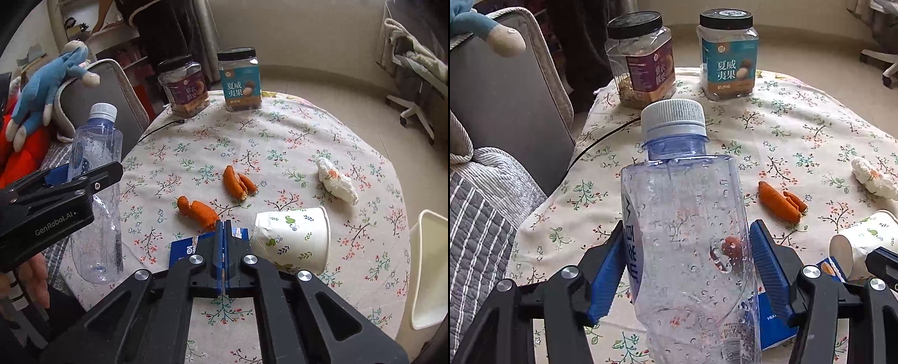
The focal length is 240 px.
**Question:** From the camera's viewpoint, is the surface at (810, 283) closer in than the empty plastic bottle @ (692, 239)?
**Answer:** Yes

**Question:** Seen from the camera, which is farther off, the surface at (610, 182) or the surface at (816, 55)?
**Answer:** The surface at (816, 55)

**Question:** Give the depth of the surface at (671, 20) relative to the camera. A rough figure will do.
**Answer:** 1319 mm

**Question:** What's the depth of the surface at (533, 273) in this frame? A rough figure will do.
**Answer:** 251 mm

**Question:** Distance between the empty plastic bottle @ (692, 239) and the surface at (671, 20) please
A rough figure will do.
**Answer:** 1636 mm

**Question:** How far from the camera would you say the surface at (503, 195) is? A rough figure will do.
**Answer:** 260 mm

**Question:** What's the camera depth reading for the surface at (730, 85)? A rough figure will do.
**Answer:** 391 mm

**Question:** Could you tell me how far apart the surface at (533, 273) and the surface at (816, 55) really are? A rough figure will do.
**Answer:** 1579 mm

